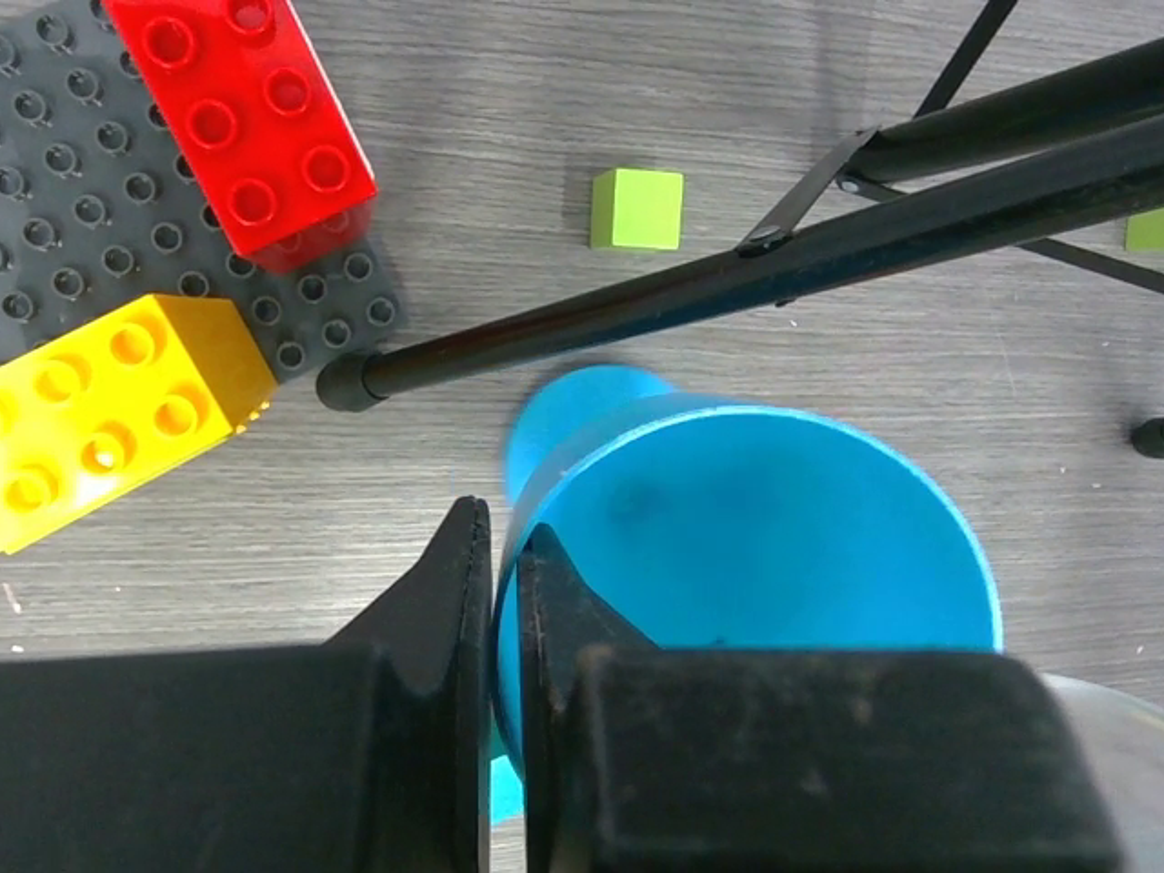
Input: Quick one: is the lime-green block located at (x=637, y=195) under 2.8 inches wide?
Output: yes
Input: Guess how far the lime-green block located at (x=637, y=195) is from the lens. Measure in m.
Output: 0.259 metres
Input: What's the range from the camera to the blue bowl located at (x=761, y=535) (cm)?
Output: 16.8 centimetres
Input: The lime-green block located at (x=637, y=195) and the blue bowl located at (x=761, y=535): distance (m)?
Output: 0.137 metres
